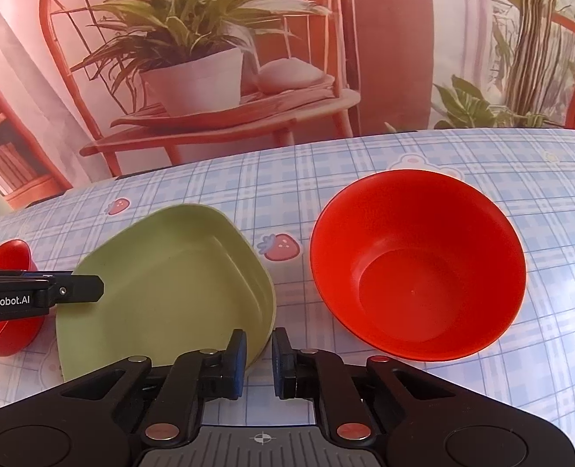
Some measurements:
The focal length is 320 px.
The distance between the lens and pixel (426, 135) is 30.8 centimeters.
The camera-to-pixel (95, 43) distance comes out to 34.0 centimeters.
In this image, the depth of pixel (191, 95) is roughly 42.7 centimeters.
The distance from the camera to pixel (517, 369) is 15.1 centimeters.
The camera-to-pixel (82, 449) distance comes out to 4.0 centimeters.
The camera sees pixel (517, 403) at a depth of 13.8 centimeters.
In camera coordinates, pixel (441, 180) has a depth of 18.8 centimeters.
